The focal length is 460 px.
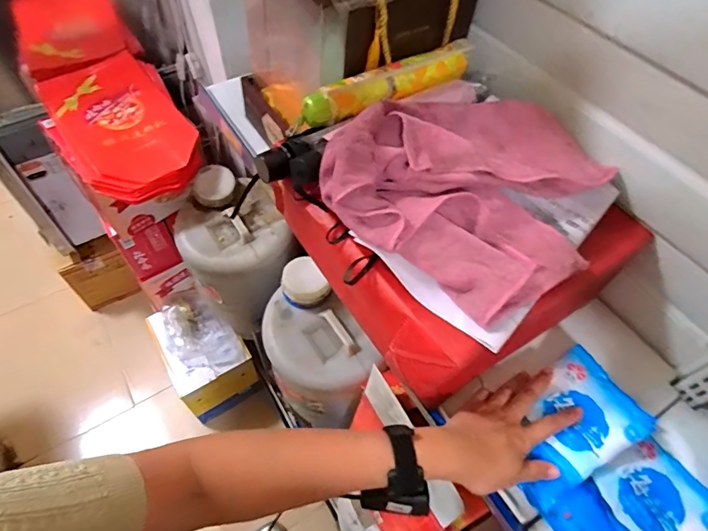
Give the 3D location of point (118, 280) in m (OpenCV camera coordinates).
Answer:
(-0.866, 0.055, 1.642)

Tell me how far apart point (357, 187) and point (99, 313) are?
158.8 centimetres

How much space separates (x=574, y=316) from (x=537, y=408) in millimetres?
186

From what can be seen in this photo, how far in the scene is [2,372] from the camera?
5.110 feet

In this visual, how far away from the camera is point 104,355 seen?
173.2 cm

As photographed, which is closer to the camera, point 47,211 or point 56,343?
point 47,211

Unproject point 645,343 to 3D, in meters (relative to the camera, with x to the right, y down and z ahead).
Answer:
(0.399, 0.106, 0.646)

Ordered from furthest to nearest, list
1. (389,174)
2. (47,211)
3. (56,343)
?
1. (56,343)
2. (47,211)
3. (389,174)

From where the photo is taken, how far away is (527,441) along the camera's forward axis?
19.49 inches

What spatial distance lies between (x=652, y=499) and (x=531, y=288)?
0.264 meters

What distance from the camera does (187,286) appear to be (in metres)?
1.423

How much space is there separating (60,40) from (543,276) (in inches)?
52.08

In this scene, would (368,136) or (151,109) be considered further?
(151,109)

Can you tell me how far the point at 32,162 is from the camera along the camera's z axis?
1.156 metres

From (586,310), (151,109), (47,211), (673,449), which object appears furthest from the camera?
(47,211)

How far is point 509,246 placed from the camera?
50.8 centimetres

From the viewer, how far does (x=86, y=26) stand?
1228mm

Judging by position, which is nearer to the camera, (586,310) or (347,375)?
(586,310)

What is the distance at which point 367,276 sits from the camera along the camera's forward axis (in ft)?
1.640

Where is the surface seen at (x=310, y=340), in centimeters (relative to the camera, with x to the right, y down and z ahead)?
(-8.4, 14.5, 87.9)

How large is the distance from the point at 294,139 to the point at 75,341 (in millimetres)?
1563

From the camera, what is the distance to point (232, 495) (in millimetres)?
402

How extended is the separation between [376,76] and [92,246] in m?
1.304
